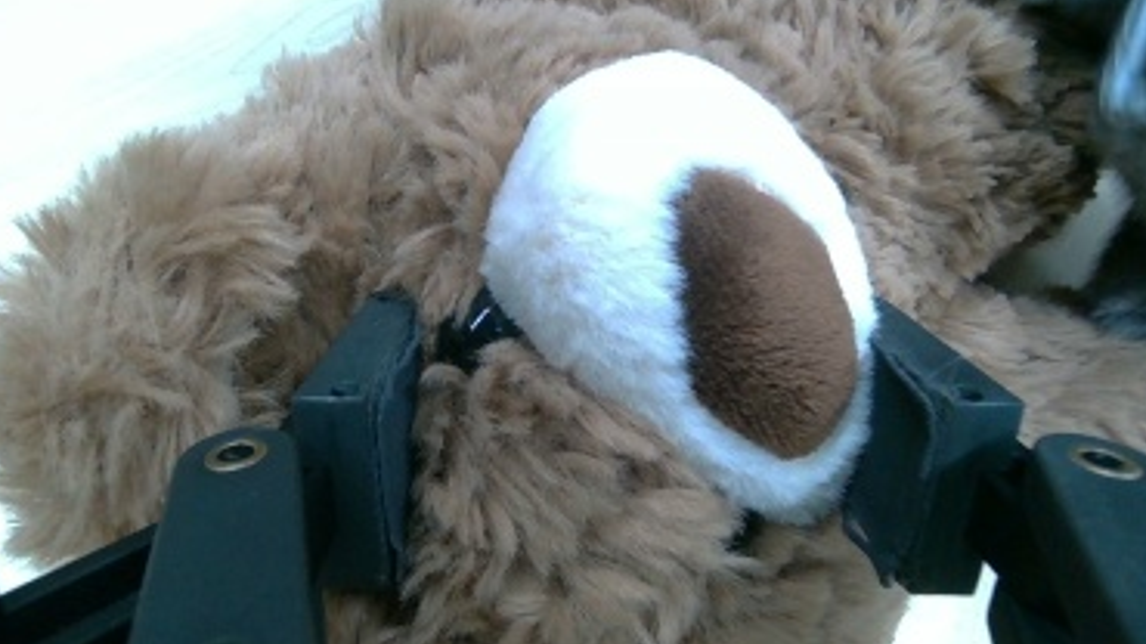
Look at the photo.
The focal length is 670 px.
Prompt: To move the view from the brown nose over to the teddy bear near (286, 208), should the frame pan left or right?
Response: left

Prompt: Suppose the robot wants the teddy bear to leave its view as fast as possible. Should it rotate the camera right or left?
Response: right

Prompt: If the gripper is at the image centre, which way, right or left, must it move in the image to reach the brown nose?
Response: right

